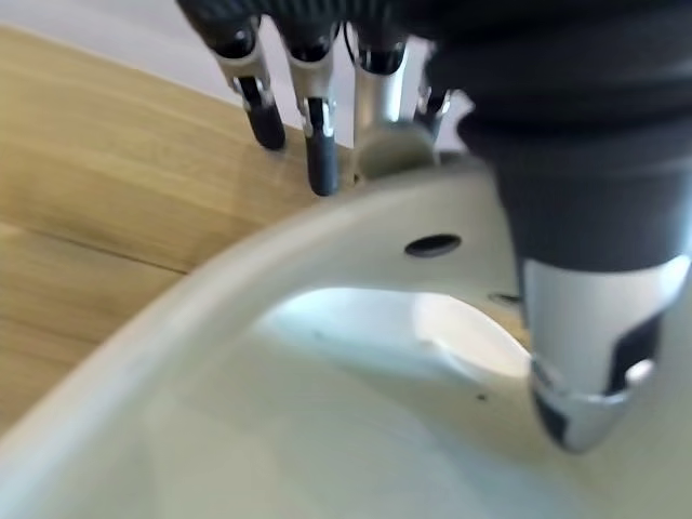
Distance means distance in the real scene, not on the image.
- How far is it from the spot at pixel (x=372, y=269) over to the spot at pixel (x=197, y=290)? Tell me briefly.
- It's about 61 millimeters.
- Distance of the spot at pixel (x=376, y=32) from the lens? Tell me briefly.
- Maybe 97 millimeters.
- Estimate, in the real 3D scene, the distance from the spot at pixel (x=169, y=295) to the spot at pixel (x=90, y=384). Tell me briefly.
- Around 33 millimeters, point to point.
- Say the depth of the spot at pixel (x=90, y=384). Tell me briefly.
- That's 99 millimeters.
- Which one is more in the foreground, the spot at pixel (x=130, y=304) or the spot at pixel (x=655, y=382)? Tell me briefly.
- Going with the spot at pixel (x=655, y=382).
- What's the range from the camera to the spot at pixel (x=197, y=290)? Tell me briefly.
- 113 millimeters, roughly.
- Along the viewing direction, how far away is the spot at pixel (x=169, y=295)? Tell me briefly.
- 115 millimeters from the camera.
